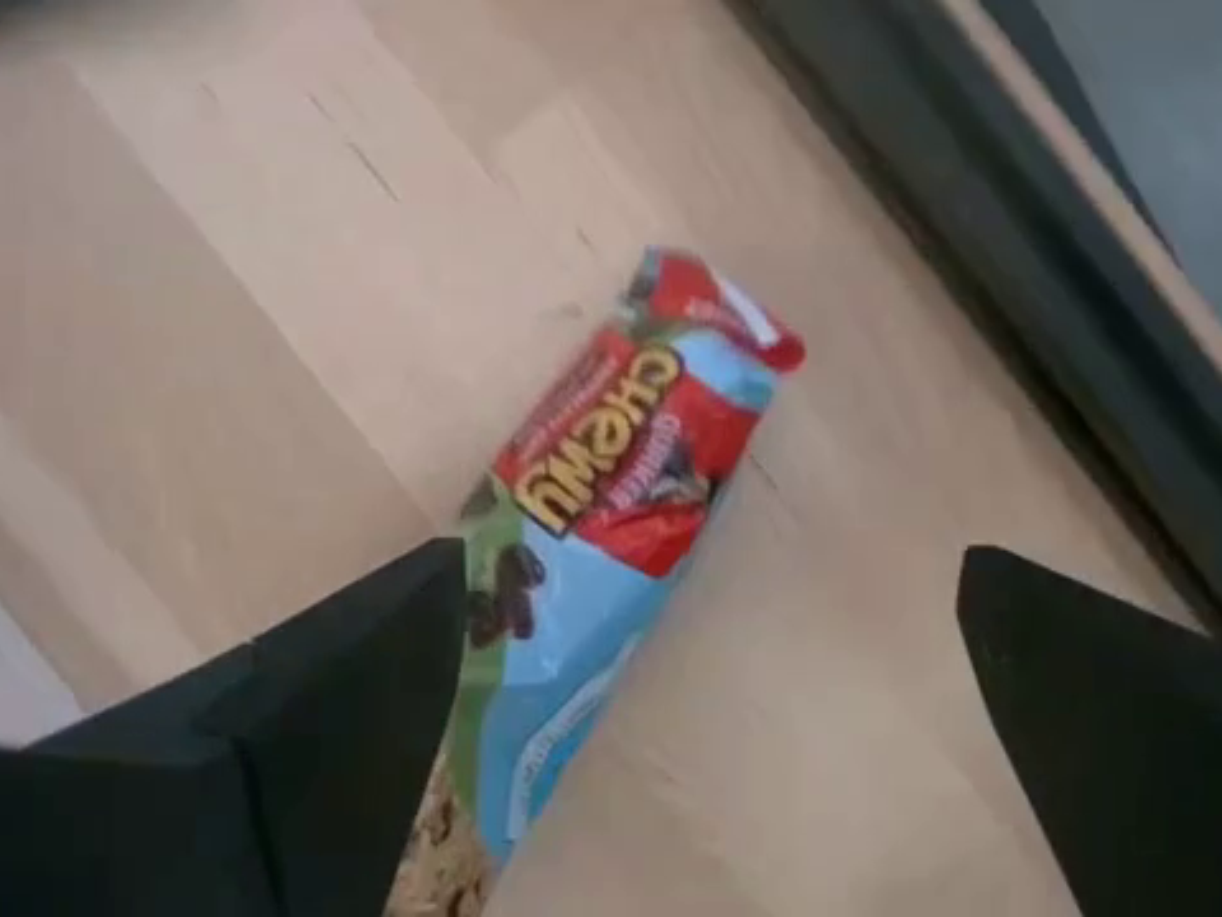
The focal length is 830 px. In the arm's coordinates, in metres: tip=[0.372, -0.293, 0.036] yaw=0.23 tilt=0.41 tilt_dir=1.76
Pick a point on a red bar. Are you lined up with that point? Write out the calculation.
Red bar: pixel (625, 480)
Going straight down, the gripper lands at: (698, 566)
Error right in the image ≈ -0.013 m
Error up in the image ≈ 0.015 m
Image right, in the arm's axes = (cos(yaw), sin(yaw)) = (cos(0.23), sin(0.23)) = (0.974, 0.228)
Image up, in the arm's axes = (-sin(yaw), cos(yaw)) = (-0.228, 0.974)
Move = error right · image right + error up · image up = -0.013 · (0.974, 0.228) + 0.015 · (-0.228, 0.974) = (-0.016, 0.012) m
New position = tip + move = (0.372, -0.293) + (-0.016, 0.012) = (0.356, -0.281) m
Length of the move = √((-0.016)² + 0.012²) = 0.02000 m
Lined up (within 0.02 m)? 0.02000 ≥ 0.02, so no
